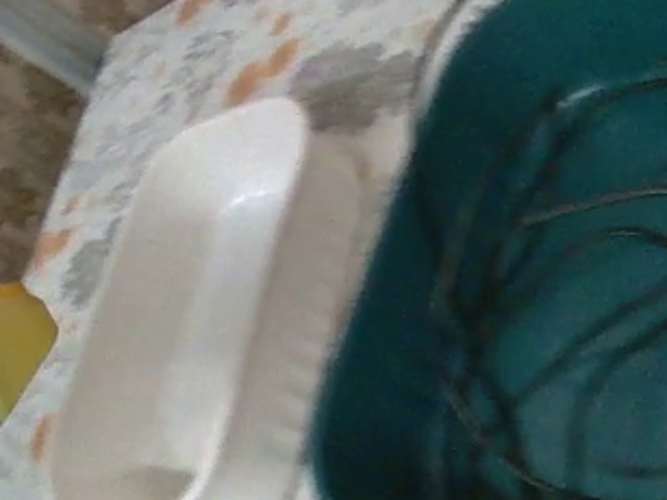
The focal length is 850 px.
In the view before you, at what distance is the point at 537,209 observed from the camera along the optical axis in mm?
389

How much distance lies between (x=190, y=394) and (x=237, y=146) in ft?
0.506

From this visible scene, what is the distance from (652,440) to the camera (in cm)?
30.5

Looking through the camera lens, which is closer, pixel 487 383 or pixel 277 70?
pixel 487 383

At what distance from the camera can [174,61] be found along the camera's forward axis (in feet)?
2.482

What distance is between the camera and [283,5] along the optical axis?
657 millimetres

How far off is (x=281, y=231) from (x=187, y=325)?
0.518 ft

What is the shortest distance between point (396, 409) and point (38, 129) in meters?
0.677

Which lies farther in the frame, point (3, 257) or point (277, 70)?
point (3, 257)

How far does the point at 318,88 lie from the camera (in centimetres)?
57.0

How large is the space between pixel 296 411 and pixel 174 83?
406 millimetres

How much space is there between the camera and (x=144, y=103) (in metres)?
0.763

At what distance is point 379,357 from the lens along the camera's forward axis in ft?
1.159

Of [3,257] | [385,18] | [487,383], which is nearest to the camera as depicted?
[487,383]

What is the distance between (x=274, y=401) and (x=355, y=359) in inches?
2.98

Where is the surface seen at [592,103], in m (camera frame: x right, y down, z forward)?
(0.118, -0.067, 0.395)

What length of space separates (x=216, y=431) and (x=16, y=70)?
2.149ft

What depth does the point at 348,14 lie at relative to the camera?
23.03 inches

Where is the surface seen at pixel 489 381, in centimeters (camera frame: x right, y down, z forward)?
(6.7, 5.7, 36.5)

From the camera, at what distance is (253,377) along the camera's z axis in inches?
15.43

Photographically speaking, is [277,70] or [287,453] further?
[277,70]

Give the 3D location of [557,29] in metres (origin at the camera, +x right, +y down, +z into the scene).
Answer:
(0.096, -0.094, 0.373)

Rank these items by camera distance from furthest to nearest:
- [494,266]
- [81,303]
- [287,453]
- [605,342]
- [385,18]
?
1. [81,303]
2. [385,18]
3. [287,453]
4. [494,266]
5. [605,342]
